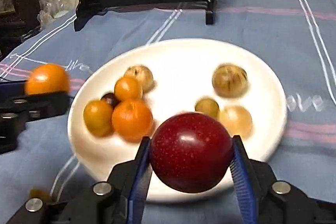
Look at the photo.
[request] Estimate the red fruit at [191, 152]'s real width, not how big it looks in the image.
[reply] approx. 0.037m
